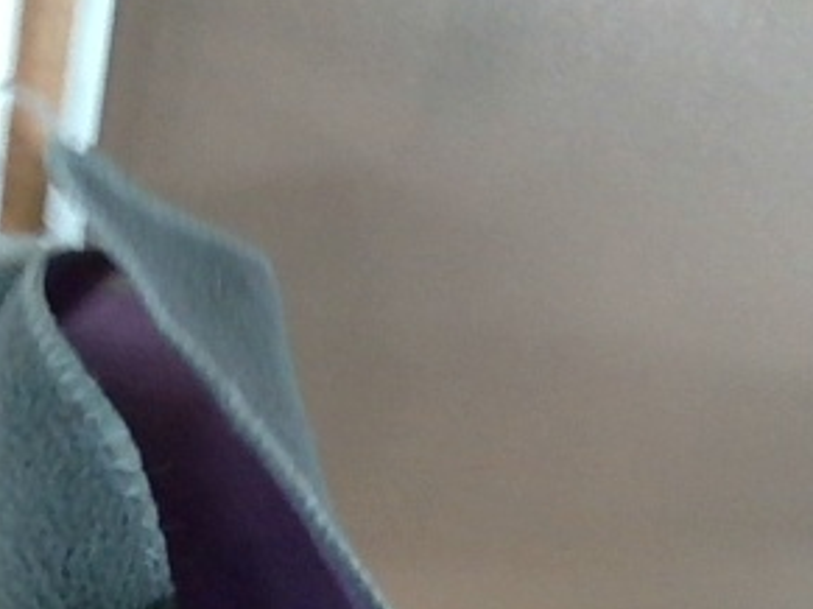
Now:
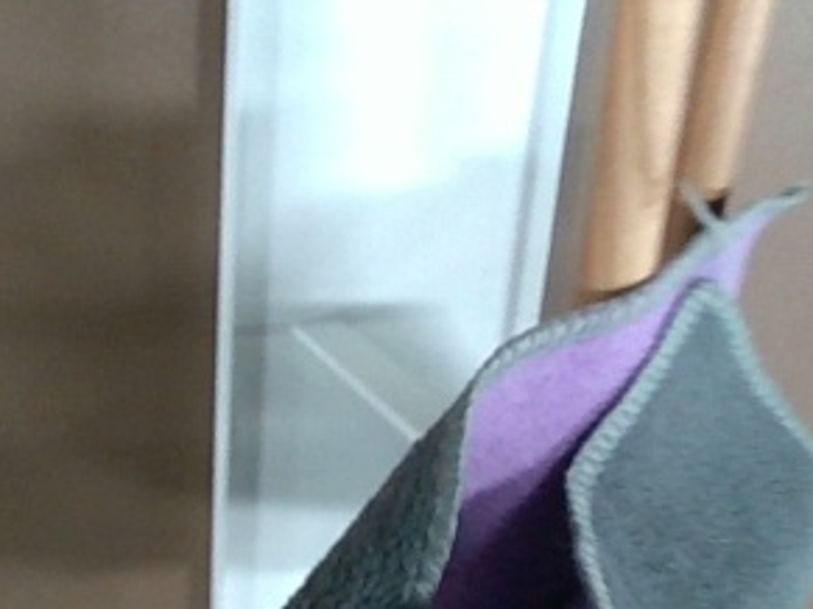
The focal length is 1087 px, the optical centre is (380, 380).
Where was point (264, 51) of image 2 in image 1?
out of view
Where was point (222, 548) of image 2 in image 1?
out of view
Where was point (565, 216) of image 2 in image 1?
[141, 62]
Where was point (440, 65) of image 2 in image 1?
out of view
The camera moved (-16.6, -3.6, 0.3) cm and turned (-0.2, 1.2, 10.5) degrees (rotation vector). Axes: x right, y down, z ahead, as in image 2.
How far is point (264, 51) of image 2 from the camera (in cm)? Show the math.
Match in image 1: out of view, so can't triangulate
Depth by eye ~ 28.4 cm
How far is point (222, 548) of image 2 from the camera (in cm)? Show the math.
Match in image 1: out of view, so can't triangulate
Depth by eye ~ 34.2 cm
